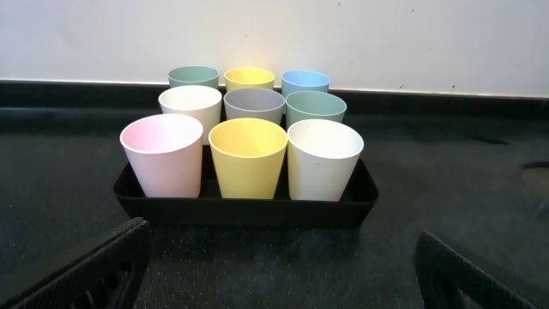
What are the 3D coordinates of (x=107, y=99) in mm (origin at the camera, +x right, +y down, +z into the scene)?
(-279, -97, 480)

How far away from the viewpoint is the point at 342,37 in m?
0.449

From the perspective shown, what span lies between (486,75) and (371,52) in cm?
23.1

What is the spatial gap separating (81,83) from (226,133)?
34.6 cm

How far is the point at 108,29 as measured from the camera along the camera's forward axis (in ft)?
1.406

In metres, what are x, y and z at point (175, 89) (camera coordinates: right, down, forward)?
(-0.118, -0.083, 0.351)

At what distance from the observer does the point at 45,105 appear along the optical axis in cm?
47.8

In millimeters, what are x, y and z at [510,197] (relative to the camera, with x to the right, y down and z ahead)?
(309, 54, 351)

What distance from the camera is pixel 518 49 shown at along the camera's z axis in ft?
1.582

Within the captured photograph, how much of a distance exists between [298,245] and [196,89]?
0.231 meters

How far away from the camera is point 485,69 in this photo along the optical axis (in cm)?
49.7

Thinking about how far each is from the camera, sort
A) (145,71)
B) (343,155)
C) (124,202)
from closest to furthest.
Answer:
(124,202) → (343,155) → (145,71)

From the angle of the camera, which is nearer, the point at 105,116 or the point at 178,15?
the point at 178,15

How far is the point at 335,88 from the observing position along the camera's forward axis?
497mm

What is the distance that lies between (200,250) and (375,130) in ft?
1.168

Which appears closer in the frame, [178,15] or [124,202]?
[124,202]

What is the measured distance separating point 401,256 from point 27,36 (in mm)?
601

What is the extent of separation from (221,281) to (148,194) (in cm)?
11.0

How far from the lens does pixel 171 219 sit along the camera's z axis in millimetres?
277

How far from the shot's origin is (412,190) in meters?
0.353

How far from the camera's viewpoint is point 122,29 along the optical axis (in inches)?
16.89

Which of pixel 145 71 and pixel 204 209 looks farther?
pixel 145 71

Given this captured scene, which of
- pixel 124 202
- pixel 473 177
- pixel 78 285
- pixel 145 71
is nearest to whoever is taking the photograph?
pixel 78 285
